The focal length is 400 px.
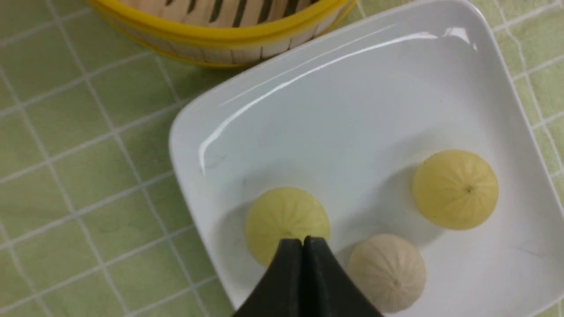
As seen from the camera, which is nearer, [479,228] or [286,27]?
[286,27]

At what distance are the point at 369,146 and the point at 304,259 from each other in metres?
0.185

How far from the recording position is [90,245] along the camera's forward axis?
26.2 centimetres

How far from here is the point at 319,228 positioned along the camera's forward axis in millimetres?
243

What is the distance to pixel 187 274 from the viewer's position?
27.0 cm

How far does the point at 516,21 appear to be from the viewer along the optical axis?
0.940 feet

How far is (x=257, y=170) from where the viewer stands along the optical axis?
0.266 metres

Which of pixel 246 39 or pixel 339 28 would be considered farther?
pixel 339 28

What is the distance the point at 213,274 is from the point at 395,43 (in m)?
0.199

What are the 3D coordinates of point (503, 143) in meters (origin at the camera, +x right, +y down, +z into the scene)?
(0.153, -0.014, 0.280)

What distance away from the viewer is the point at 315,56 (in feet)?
0.838

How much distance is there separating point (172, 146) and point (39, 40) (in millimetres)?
108

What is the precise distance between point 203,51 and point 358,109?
0.365 feet

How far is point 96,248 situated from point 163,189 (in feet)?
0.189

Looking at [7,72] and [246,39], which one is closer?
[246,39]

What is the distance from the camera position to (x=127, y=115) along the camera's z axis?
0.847 feet

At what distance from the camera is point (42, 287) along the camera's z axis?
261 millimetres

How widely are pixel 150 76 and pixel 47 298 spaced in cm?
16.0

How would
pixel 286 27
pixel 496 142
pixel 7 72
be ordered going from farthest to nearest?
pixel 496 142, pixel 7 72, pixel 286 27

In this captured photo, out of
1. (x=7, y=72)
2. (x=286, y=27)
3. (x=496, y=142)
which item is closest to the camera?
(x=286, y=27)

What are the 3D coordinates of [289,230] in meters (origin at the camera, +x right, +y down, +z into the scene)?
(0.003, 0.039, 0.234)

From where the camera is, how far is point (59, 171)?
0.842 feet

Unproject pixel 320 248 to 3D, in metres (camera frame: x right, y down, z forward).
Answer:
(0.010, 0.023, 0.107)
